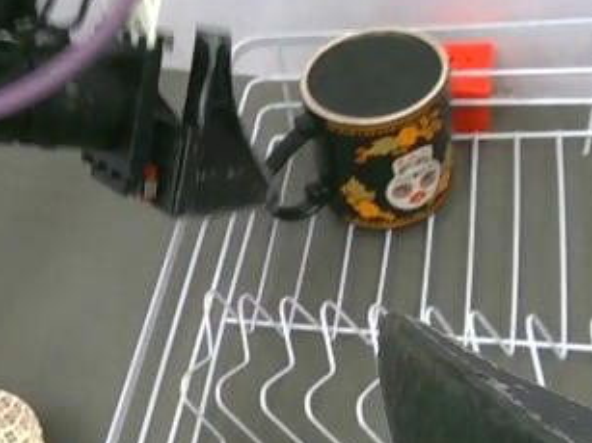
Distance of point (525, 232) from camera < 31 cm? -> No.
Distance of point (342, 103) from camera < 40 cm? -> No.
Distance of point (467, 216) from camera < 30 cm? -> No.
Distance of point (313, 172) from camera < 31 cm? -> No.
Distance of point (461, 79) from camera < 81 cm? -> Yes.
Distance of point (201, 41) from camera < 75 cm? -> Yes.
